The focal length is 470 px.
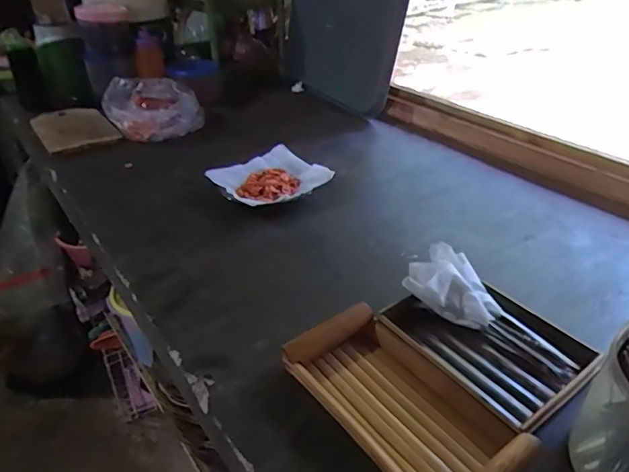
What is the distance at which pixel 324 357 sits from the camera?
0.55 meters

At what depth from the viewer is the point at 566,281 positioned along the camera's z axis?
686 mm

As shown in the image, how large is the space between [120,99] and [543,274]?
104.7cm

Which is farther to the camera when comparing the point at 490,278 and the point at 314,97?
the point at 314,97

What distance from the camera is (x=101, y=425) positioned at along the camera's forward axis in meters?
1.56

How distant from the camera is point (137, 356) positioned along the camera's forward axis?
1.18 meters

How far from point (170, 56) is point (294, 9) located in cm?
40.2

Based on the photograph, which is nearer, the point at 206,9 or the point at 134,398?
the point at 206,9

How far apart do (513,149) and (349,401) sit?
0.77 meters

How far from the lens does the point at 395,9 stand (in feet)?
3.84

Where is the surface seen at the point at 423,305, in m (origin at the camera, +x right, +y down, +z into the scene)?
(0.140, 0.089, 0.606)

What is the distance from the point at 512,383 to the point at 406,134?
0.77m

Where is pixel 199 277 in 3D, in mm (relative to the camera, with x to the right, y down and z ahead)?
(-162, 58, 666)

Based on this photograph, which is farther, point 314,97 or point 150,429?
point 150,429

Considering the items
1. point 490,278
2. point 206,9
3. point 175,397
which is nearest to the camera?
point 490,278

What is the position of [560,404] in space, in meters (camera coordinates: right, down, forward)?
(0.248, 0.170, 0.476)

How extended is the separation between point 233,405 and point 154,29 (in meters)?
1.07

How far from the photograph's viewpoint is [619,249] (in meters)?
0.76

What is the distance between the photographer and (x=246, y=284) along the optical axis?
662 millimetres

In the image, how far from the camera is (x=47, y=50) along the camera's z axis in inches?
43.63

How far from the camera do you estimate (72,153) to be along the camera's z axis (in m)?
1.09

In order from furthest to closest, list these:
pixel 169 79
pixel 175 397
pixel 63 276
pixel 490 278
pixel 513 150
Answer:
pixel 63 276 > pixel 169 79 > pixel 513 150 > pixel 175 397 > pixel 490 278

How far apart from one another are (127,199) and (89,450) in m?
1.06
